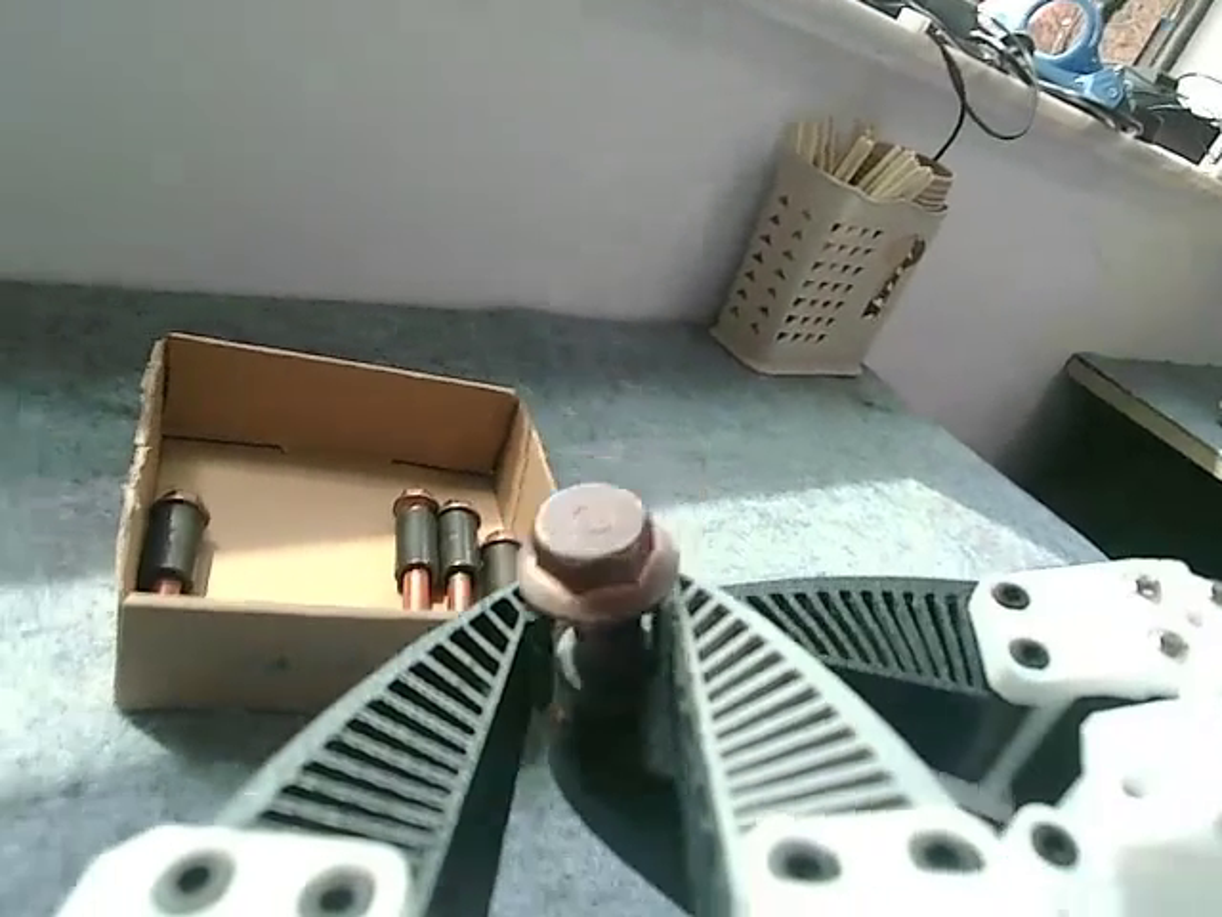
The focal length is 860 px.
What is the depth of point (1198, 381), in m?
1.354
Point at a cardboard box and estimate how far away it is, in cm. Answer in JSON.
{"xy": [298, 447], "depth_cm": 38.8}
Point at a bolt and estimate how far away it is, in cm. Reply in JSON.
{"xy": [596, 562], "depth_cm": 11.3}
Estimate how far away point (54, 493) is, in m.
0.330
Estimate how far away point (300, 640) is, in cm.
26.2
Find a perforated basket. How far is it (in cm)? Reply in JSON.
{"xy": [829, 258], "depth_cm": 64.5}
